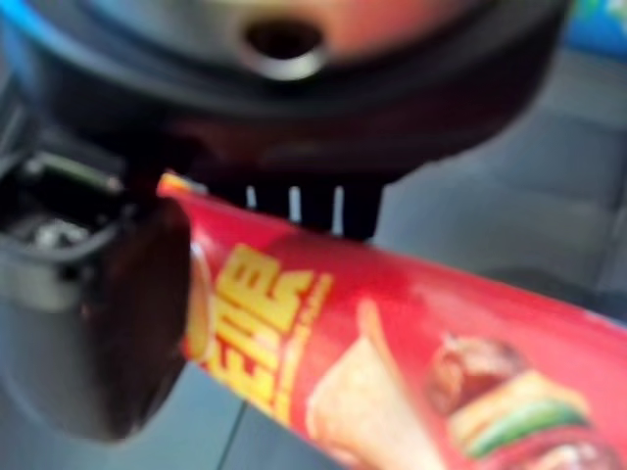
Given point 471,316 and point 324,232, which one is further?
point 324,232

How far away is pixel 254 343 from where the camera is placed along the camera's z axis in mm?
80

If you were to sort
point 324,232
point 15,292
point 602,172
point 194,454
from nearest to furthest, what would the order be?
1. point 15,292
2. point 324,232
3. point 602,172
4. point 194,454

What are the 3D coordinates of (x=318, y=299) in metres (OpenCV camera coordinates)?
(0.002, 0.014, 0.078)

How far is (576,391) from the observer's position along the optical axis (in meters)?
0.06

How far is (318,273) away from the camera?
0.264ft

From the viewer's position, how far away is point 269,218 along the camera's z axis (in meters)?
0.10

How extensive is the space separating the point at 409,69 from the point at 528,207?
8.31 inches

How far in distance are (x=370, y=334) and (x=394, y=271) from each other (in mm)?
17

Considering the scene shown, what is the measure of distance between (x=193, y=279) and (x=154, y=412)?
0.04 m

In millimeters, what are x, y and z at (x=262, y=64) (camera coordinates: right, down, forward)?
(-8, -27, 44)

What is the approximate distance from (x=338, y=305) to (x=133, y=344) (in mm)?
48

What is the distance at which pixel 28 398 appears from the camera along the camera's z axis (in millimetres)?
67

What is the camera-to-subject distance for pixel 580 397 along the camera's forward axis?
0.06 meters

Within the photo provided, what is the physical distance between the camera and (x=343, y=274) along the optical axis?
0.08 metres

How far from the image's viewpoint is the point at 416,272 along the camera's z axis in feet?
0.25

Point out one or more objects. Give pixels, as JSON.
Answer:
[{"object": "red can", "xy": [411, 372]}]

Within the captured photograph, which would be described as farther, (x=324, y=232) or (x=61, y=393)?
(x=324, y=232)
